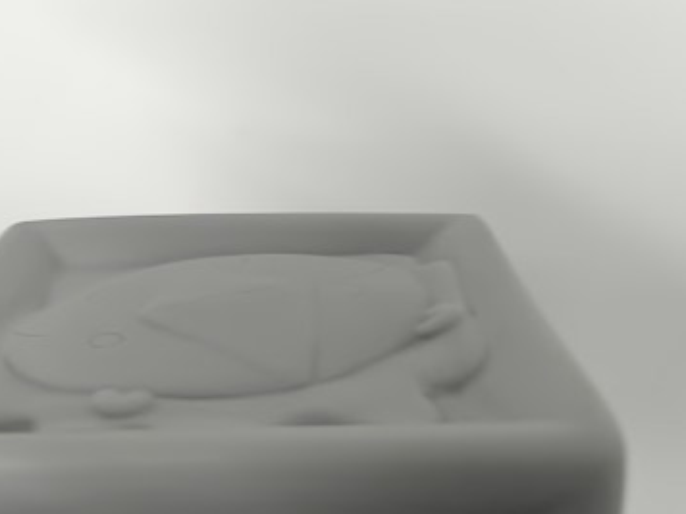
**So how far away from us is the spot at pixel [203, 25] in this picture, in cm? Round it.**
About 22 cm from the camera.

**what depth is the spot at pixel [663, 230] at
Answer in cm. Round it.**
The camera is 24 cm from the spot at pixel [663, 230].

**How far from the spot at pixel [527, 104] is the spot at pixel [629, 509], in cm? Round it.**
About 11 cm, straight-line.

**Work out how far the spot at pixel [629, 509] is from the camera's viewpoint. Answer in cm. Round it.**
It's roughly 25 cm from the lens.

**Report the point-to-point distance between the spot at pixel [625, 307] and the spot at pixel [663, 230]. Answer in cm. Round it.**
They're about 2 cm apart.

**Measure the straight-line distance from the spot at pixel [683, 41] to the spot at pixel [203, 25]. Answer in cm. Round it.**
Around 11 cm.

